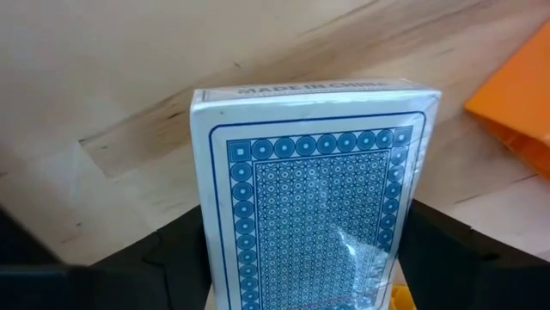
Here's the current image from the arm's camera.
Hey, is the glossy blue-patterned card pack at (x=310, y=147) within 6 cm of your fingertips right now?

yep

